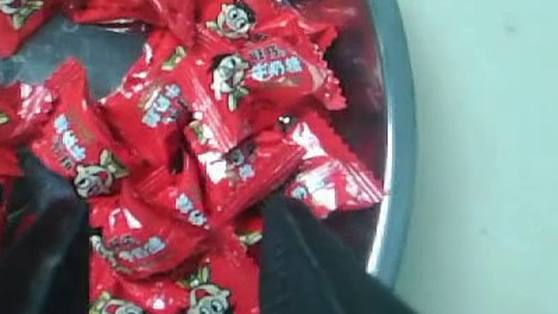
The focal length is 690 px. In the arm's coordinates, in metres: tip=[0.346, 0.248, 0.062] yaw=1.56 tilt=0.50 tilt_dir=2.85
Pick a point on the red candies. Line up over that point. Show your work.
Red candies: at (155, 105)
Going straight down, the gripper lands at: (142, 213)
Error right in the image: about 0.005 m
Error up in the image: about 0.028 m
Image right, in the arm's axes = (cos(yaw), sin(yaw)) = (cos(1.56), sin(1.56)) = (0.011, 1.000)
Image up, in the arm's axes = (-sin(yaw), cos(yaw)) = (-1.000, 0.011)
Move = error right * image right + error up * image up = 0.005 * (0.011, 1.000) + 0.028 * (-1.000, 0.011) = (-0.028, 0.005) m
Target = tip + move = (0.346, 0.248) + (-0.028, 0.005) = (0.318, 0.253) m
Distance to move = sqrt((-0.028)^2 + 0.005^2) = 0.028 m
Lined up before the move (within 0.02 m)? 0.028 >= 0.02, so no
